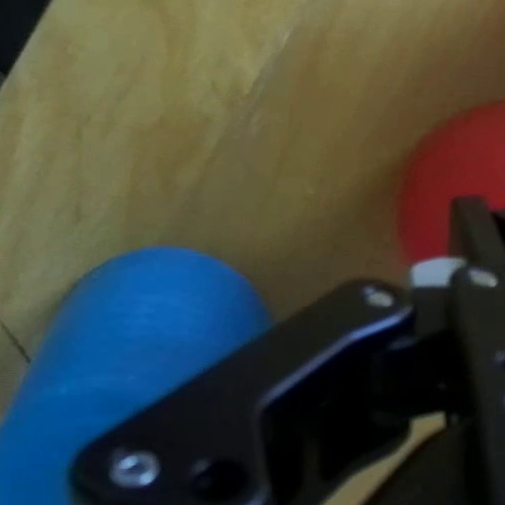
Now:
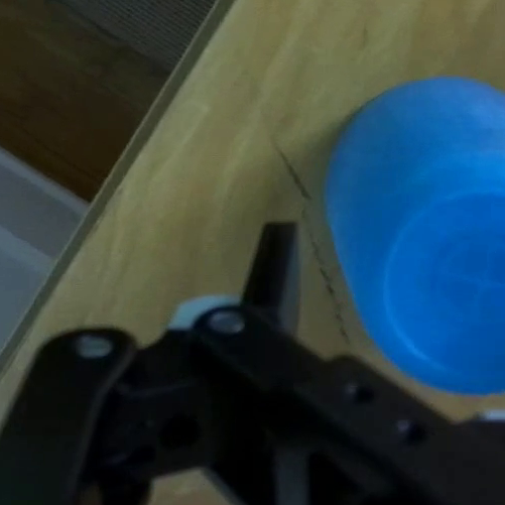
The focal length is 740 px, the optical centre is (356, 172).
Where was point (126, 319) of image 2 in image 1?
out of view
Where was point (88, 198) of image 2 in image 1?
out of view
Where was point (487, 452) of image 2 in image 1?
on the gripper
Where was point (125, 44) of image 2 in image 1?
hidden
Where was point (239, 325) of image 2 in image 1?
on the gripper
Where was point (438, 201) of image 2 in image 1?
[43, 435]
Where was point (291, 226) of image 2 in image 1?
on the gripper
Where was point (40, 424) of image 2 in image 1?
on the gripper
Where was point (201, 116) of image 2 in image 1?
out of view
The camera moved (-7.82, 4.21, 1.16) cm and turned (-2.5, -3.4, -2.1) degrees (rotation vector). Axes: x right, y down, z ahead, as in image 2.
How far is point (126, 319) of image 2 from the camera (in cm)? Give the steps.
Same point in image 1: out of view, so can't triangulate
Depth by eye: about 25.3 cm
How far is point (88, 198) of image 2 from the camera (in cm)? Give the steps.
Same point in image 1: out of view, so can't triangulate
Depth by eye: about 104.5 cm
